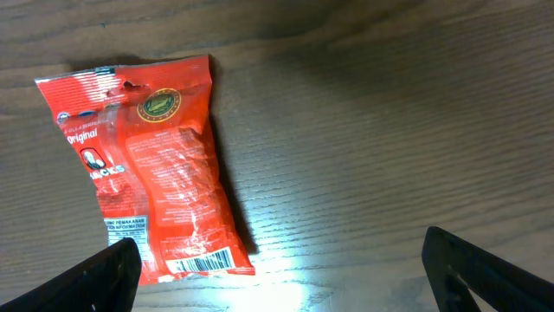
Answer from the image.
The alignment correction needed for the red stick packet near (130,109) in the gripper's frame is 0.095 m to the left and 0.022 m up.
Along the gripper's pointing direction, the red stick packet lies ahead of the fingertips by 0.105 m.
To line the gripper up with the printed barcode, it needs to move 0.042 m to the left.
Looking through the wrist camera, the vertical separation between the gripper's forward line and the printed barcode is 0.075 m down.
